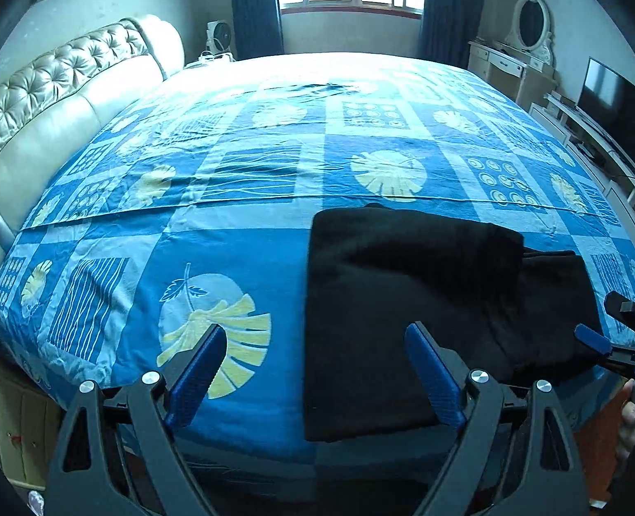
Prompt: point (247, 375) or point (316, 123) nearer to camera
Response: Point (247, 375).

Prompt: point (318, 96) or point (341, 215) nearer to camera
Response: Point (341, 215).

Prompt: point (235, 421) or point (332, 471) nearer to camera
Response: Point (332, 471).

